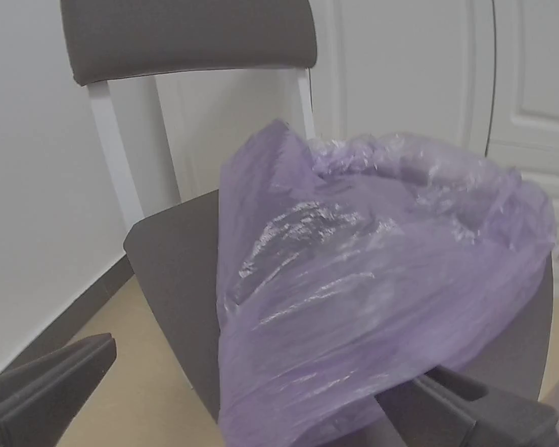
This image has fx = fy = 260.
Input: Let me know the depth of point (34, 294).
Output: About 18.3 inches.
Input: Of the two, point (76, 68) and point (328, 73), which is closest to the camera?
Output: Point (76, 68) is nearer.
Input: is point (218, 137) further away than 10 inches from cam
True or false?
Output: True.
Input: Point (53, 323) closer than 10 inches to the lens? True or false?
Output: False.
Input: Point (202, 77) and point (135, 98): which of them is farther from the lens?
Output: Point (135, 98), I'd say.
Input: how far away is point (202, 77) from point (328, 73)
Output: Estimated: 11.7 inches.
